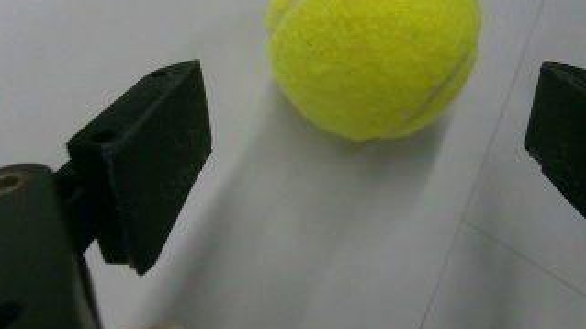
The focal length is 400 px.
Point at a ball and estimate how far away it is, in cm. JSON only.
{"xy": [373, 32], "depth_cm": 9.8}
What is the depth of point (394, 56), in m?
0.099
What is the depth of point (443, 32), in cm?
10.2
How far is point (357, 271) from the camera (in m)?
0.127
